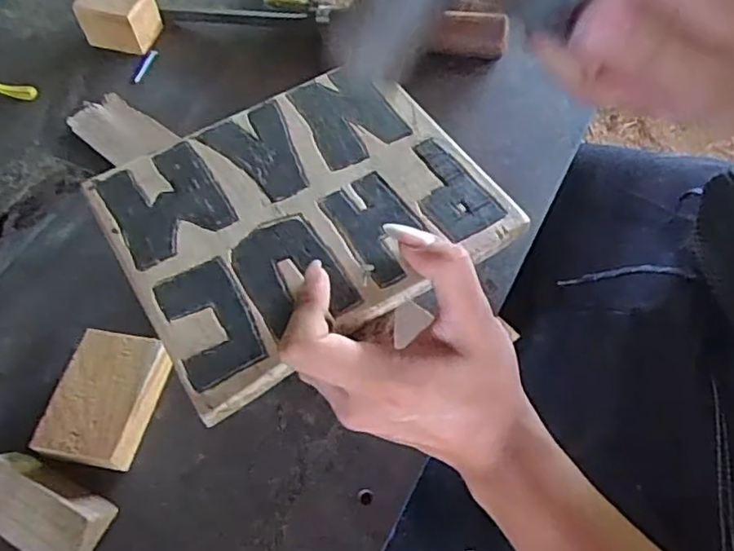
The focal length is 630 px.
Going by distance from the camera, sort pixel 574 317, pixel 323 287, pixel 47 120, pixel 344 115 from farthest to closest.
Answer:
pixel 47 120, pixel 574 317, pixel 344 115, pixel 323 287

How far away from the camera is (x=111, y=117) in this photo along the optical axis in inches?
18.57

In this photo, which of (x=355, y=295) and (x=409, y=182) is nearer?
(x=355, y=295)

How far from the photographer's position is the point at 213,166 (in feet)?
1.083

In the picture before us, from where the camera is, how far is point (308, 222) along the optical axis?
310 millimetres

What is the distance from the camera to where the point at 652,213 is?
0.439 meters

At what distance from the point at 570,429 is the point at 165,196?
0.246 metres

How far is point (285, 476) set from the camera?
33.7 cm

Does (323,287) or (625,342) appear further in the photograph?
(625,342)

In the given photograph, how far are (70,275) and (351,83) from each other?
217mm

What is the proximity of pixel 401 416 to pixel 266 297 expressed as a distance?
82 millimetres

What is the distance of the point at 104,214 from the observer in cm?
31.4

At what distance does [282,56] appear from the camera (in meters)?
0.494

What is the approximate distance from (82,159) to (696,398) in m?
0.418

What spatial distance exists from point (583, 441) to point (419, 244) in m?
0.142

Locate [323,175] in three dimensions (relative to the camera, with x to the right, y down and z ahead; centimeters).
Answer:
(-2.3, -5.2, 32.6)

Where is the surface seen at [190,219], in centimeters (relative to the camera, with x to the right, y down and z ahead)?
(-8.8, -2.8, 31.3)

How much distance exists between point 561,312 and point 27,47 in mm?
469

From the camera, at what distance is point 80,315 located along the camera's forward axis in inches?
15.16

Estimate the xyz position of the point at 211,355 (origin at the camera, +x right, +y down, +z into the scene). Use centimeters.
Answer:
(-6.8, 3.5, 27.4)

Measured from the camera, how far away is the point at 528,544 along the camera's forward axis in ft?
0.911

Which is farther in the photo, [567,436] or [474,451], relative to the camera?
[567,436]

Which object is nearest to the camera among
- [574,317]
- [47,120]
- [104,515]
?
[104,515]
